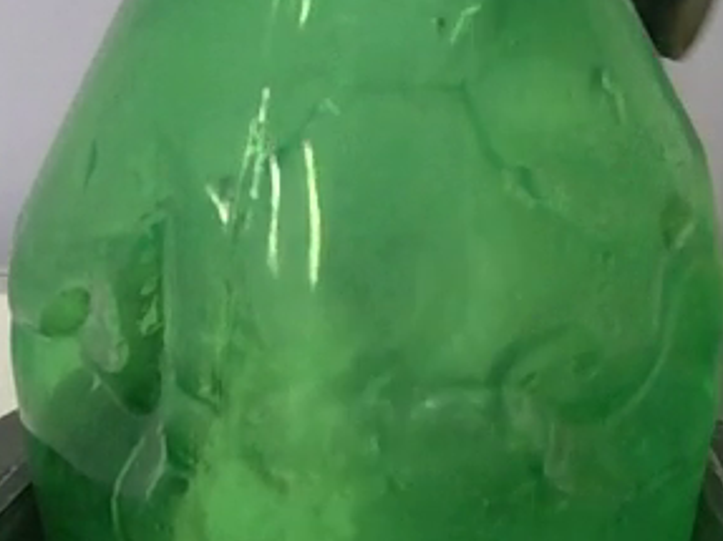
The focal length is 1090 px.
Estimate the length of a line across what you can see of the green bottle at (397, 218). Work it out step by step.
Real size ≈ 5.5 cm
Edges: (21, 218), (714, 218)
Size in the image = 714 - 21 = 693 px
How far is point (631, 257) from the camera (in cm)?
8.0
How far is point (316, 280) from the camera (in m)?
0.074
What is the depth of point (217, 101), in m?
0.075
